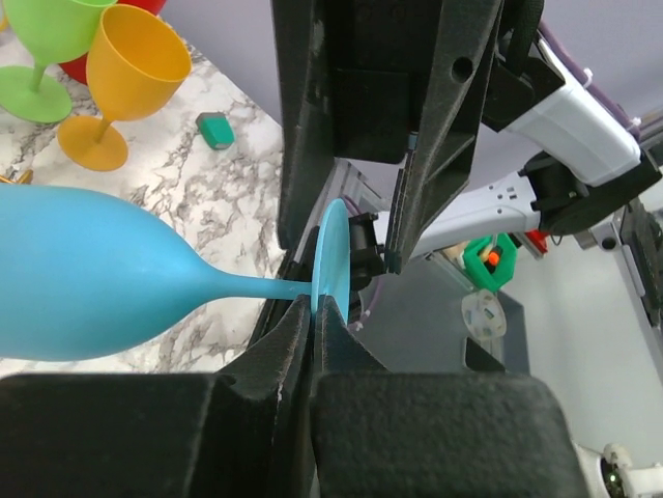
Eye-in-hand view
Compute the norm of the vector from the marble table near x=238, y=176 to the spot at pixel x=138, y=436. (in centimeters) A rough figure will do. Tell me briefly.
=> 62 centimeters or so.
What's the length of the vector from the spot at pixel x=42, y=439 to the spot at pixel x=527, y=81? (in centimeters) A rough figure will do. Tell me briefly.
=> approx 32 centimeters
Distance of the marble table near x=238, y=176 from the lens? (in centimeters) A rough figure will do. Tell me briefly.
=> 62 centimeters from the camera.
